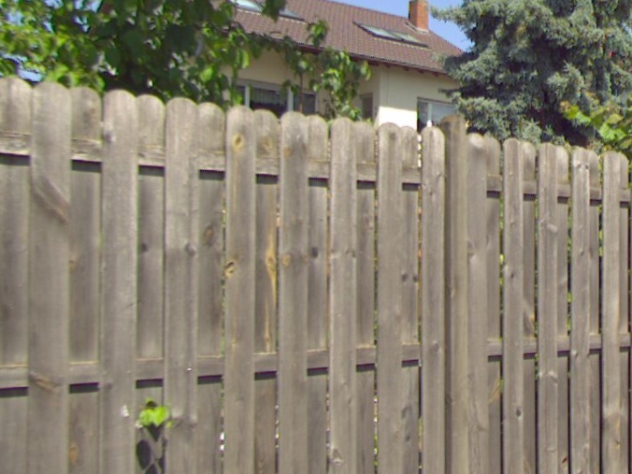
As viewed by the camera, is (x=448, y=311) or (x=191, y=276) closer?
(x=191, y=276)

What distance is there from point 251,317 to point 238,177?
48cm

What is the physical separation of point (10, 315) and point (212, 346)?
0.66m

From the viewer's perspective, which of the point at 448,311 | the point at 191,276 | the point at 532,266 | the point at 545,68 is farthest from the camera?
the point at 545,68

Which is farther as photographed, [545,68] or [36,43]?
[545,68]

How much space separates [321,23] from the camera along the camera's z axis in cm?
422

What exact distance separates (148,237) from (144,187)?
160 mm

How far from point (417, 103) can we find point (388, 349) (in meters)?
28.9

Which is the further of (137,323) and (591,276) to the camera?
(591,276)

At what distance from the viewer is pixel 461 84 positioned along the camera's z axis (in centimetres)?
2343

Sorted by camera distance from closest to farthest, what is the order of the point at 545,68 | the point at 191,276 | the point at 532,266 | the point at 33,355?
the point at 33,355 < the point at 191,276 < the point at 532,266 < the point at 545,68

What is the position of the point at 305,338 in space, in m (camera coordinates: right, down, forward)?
(-0.03, 0.36, 3.49)

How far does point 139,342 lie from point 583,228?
6.80 ft

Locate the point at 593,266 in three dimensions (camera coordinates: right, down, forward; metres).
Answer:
(1.31, 0.14, 4.27)

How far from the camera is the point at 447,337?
378cm

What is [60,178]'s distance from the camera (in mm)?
3096

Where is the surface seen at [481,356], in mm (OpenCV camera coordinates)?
(702, 488, 3854)

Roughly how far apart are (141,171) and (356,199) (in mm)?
810

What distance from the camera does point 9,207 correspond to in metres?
3.05

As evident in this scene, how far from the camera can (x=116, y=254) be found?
3.17 metres

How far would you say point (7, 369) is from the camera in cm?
300

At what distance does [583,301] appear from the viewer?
4.16m

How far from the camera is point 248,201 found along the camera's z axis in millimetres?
3389
